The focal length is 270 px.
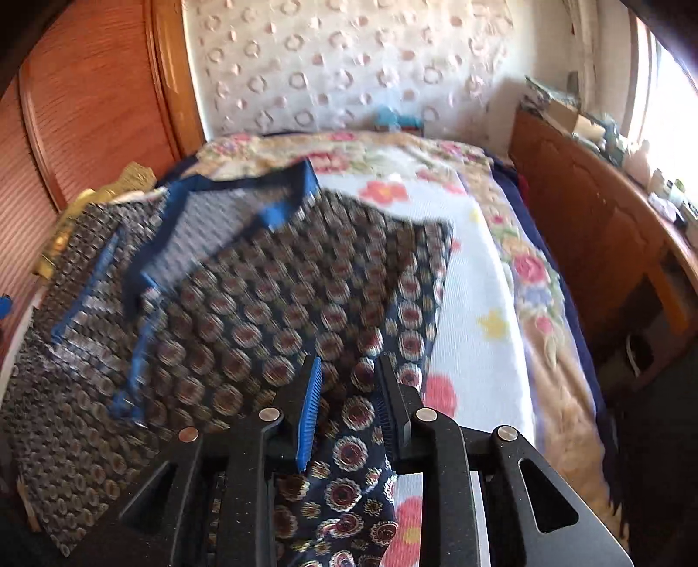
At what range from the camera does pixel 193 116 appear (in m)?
1.45

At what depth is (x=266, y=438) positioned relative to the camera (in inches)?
2.73

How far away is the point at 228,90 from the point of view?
135.1 cm

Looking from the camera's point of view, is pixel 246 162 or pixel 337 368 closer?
pixel 337 368

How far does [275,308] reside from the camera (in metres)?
0.15

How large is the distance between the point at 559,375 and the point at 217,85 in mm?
2319

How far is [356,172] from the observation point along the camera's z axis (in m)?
0.77

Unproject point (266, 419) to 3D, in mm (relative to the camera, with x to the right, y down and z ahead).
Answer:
(-26, 38, 75)

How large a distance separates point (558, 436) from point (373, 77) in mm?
1882

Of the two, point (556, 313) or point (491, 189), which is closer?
point (556, 313)

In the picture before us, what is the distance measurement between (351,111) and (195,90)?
1.23m

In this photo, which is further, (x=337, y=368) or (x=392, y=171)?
(x=392, y=171)

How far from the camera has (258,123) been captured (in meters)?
1.57

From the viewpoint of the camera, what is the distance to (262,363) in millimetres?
127

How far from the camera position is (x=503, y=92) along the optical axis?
1.16 meters

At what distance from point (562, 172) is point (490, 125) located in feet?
2.30

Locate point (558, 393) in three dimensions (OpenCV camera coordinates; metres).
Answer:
(0.345, 0.160, 0.323)

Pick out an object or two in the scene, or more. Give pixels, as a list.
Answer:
- wooden panel [96,96]
- white floral sheet [480,305]
